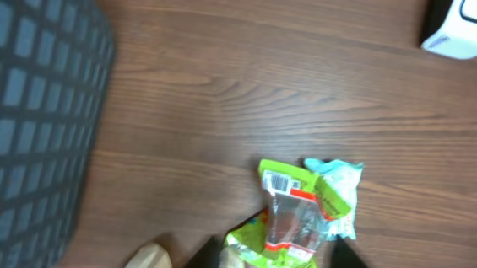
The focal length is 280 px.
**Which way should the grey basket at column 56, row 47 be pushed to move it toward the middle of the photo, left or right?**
right

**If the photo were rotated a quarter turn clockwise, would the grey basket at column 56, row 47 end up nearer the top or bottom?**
top

